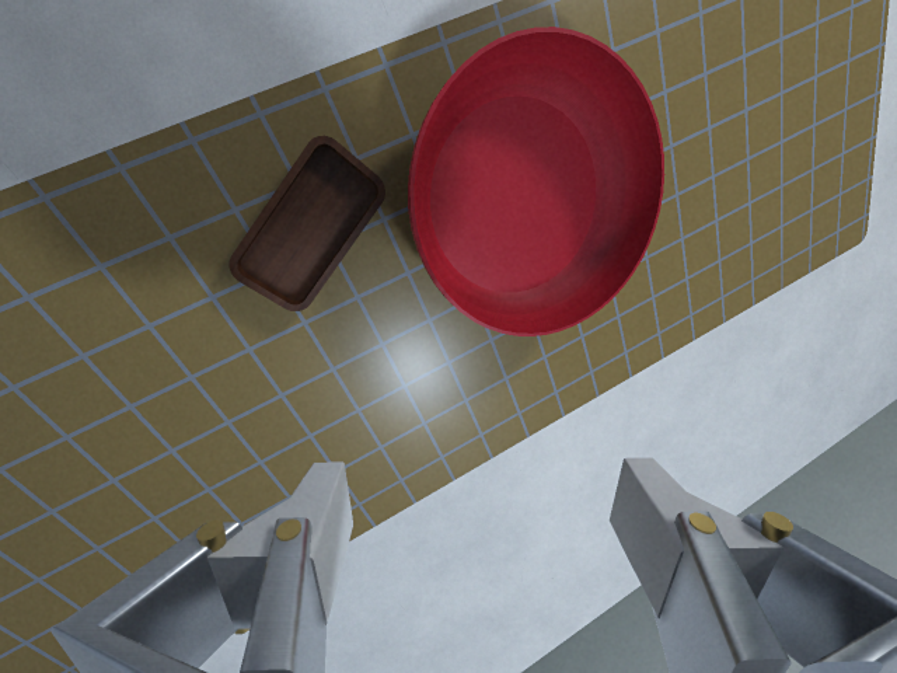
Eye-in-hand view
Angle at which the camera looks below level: 64 deg
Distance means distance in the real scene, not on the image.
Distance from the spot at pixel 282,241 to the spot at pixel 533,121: 5.1 inches
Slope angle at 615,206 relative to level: 53 deg
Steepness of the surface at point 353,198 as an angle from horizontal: 0 deg
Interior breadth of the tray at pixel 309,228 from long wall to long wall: 1.2 inches
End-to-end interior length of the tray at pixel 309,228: 2.5 inches
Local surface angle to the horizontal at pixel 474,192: 0 deg
